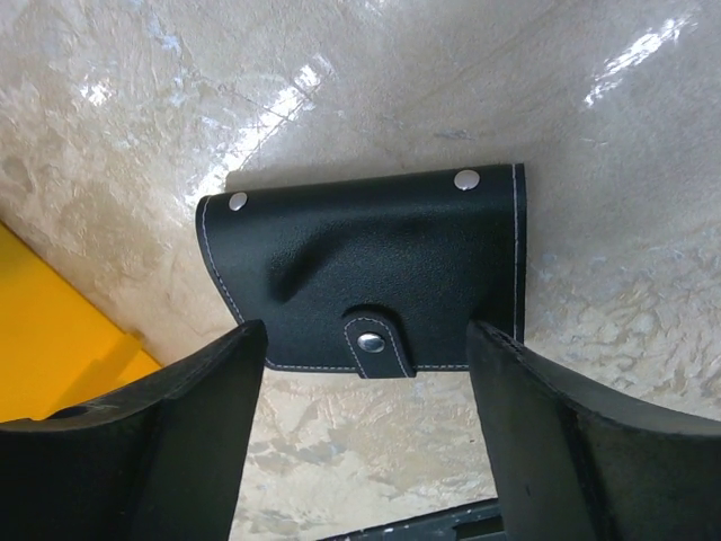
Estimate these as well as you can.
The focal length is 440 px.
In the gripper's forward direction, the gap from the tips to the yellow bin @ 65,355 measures 14 mm.
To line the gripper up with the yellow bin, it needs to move 131 mm left.
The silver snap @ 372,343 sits 9 mm from the gripper's fingertips.
